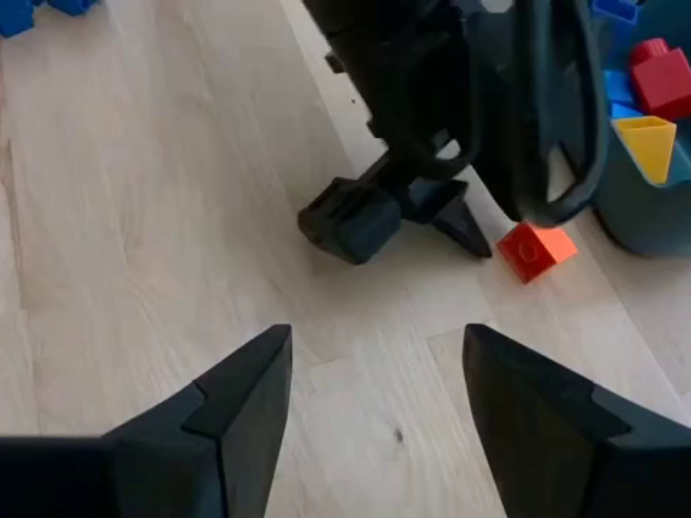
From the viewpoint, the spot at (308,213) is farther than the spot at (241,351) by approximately 5.9 inches.
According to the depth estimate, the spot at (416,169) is 9.0 inches from the camera.
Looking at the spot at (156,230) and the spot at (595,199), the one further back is the spot at (595,199).
